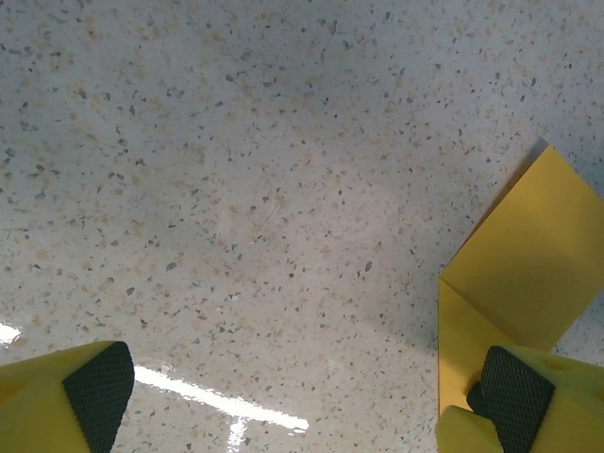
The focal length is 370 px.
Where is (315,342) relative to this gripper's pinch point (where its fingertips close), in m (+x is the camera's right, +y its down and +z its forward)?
(0.006, 0.024, 0.091)

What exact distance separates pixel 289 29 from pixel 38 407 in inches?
6.04

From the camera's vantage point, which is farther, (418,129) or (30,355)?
(418,129)

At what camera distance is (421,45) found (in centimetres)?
17.9

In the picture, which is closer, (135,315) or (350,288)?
(135,315)

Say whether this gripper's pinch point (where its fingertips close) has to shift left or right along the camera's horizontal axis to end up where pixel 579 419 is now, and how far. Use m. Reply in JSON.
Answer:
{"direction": "right", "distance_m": 0.046}

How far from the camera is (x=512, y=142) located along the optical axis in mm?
208

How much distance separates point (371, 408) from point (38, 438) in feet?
0.578

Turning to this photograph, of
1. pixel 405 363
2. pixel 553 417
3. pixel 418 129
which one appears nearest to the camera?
pixel 553 417

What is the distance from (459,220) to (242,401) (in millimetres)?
148

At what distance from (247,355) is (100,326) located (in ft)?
0.213

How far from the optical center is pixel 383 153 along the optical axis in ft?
0.593

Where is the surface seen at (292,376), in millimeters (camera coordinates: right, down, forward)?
(-5, 75, 183)

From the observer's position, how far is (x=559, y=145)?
22.1 centimetres

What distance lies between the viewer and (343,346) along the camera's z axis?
7.51 inches

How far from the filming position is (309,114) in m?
0.165

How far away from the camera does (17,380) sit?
0.071 metres

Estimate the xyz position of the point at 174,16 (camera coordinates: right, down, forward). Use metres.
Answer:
(-0.049, -0.081, 0.140)

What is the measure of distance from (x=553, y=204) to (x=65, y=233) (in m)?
0.262

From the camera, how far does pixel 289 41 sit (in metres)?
0.157

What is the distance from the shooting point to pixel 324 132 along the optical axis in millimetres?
169

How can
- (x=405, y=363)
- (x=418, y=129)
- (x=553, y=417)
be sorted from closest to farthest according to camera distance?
(x=553, y=417), (x=418, y=129), (x=405, y=363)

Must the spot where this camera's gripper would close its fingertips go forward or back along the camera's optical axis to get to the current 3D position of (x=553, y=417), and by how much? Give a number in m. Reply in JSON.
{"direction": "back", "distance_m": 0.025}

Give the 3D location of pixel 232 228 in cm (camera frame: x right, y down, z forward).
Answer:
(-3.0, 0.1, 16.1)

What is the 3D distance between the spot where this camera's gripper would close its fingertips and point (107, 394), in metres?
0.047

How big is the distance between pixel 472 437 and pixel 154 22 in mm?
205

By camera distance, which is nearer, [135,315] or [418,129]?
[135,315]
